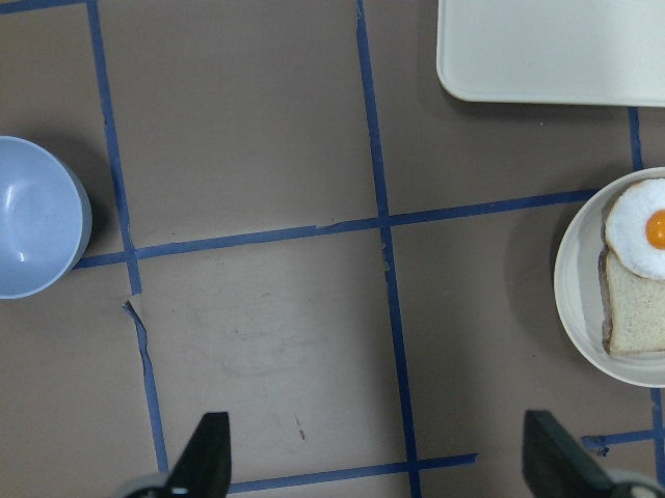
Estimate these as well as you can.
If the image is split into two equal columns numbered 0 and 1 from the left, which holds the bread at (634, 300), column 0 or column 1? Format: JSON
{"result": "column 1"}
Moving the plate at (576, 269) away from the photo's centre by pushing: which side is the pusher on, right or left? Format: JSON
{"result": "left"}
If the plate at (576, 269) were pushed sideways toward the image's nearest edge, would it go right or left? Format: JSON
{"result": "right"}
